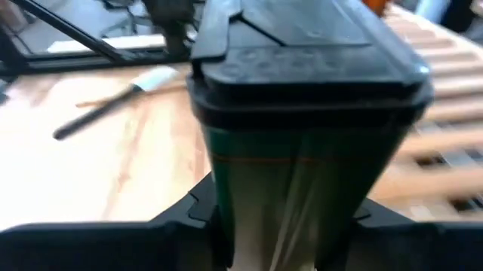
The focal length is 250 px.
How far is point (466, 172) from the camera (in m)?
0.324
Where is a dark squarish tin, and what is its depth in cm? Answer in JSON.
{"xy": [303, 129], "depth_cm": 4.2}
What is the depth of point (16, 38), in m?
0.543
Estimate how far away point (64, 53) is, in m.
0.595
